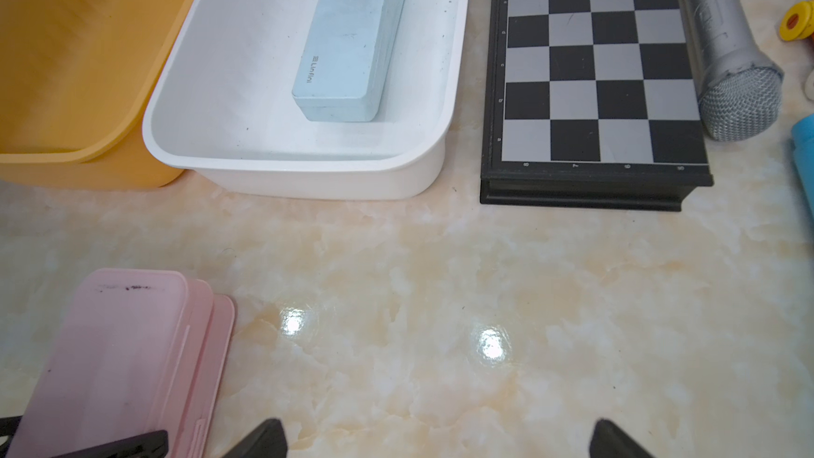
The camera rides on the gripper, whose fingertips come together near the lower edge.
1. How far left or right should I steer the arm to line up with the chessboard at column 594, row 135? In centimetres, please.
Right: 11.6 cm
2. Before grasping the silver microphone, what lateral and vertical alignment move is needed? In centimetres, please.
Right: 21.9 cm, then up: 9.1 cm
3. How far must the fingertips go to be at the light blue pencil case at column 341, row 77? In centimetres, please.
26.6 cm
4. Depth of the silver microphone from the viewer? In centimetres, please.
23.0 cm
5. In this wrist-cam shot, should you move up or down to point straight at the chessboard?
Up
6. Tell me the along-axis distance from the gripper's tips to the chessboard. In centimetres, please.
19.4 cm
